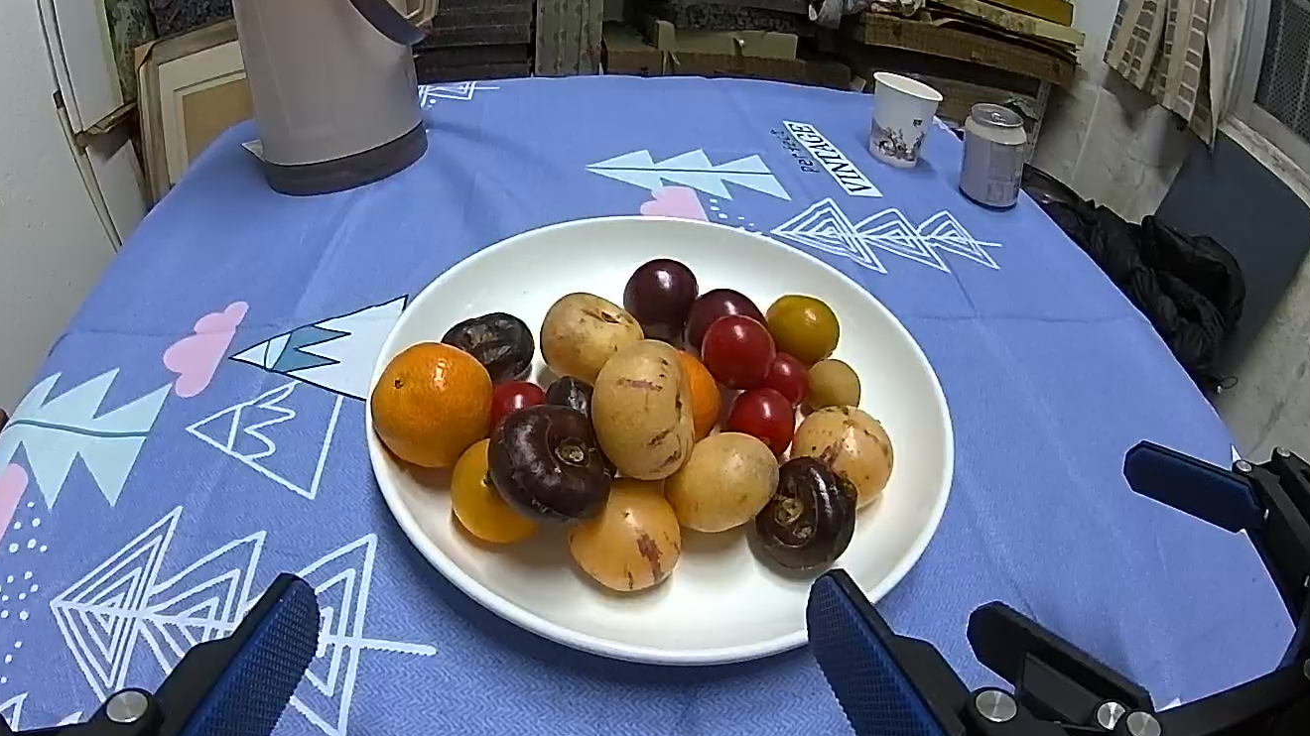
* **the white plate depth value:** 20.8 cm
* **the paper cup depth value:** 46.0 cm
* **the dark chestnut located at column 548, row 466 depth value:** 18.8 cm
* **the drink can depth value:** 41.0 cm
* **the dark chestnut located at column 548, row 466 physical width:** 3.8 cm
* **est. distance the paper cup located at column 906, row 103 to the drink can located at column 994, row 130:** 9.1 cm
